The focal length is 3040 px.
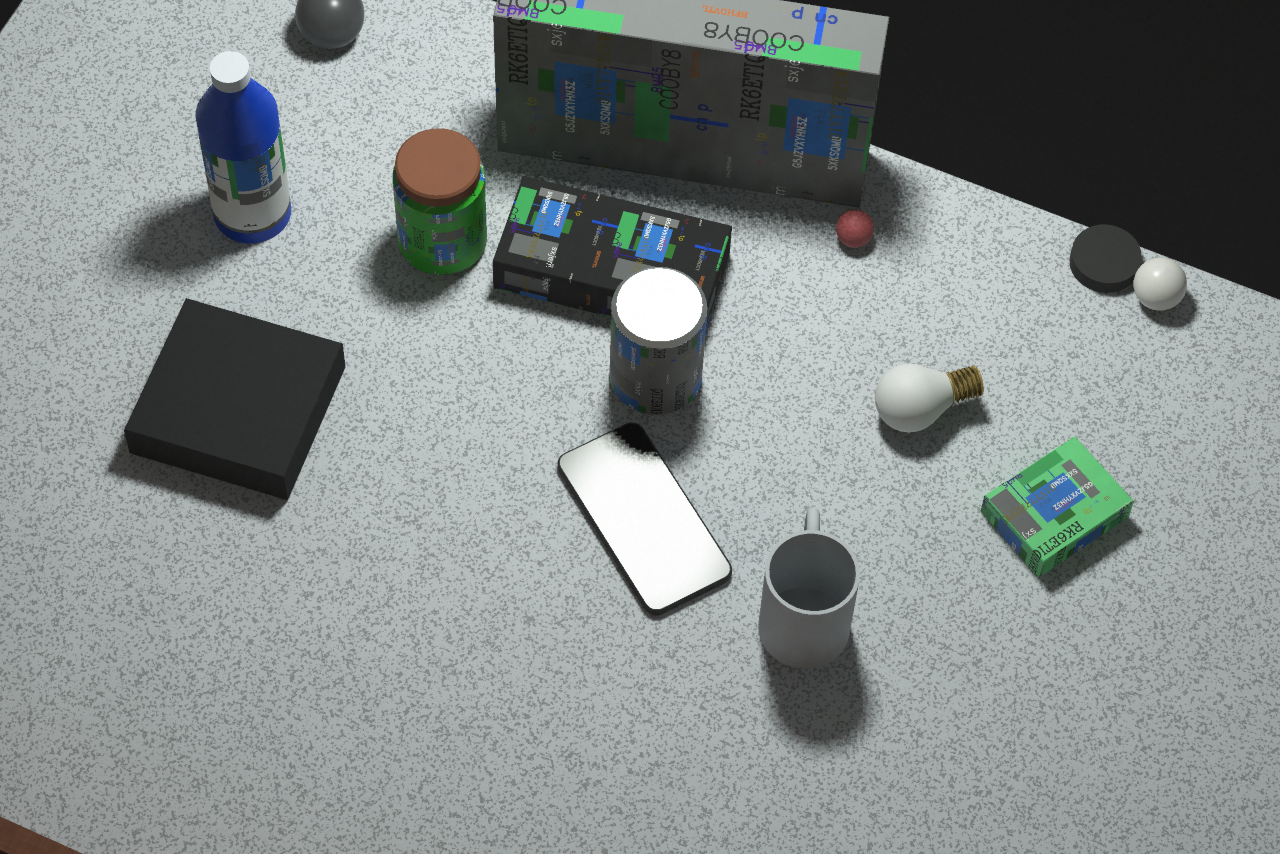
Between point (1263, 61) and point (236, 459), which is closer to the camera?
point (236, 459)

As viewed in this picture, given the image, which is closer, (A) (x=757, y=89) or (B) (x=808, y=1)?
(A) (x=757, y=89)

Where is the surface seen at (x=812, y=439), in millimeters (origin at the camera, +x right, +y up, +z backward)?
(137, -10, -2412)

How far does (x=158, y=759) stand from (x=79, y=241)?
0.469 m

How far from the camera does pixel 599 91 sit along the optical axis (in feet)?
8.019

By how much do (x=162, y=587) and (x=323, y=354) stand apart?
0.224 meters

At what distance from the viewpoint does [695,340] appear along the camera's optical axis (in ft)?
7.680

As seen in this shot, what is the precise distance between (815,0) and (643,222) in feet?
4.191

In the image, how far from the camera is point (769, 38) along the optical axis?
93.54 inches

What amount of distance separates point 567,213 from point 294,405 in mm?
277

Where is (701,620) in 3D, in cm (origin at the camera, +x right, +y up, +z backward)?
(4.7, -14.8, -233.1)

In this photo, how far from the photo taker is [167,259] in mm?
2483

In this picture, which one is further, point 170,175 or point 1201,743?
point 170,175

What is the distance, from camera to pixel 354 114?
8.394 feet

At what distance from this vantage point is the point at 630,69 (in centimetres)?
241.1

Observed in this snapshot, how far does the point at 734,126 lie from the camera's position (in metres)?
2.453

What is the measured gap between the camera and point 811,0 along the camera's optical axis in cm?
367.1
